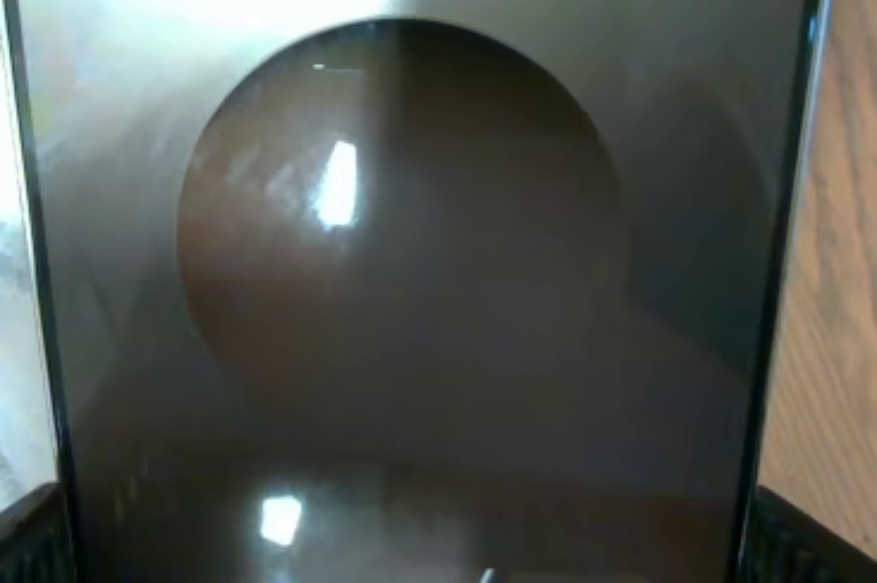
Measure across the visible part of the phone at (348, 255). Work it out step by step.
Real size: about 7.8 cm
Edge pixels: (34, 255), (782, 255)
Size in pixels = 782 - 34 = 748 px
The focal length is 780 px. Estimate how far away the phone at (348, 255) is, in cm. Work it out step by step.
Depth = focal length * real size / size in pixels = 780 * 7.8 / 748 = 8.1 cm
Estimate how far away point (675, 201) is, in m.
0.079
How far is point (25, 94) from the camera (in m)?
0.077
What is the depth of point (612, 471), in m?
0.088
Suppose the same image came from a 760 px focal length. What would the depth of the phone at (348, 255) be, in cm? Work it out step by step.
Depth = focal length * real size / size in pixels = 760 * 7.8 / 748 = 7.9 cm
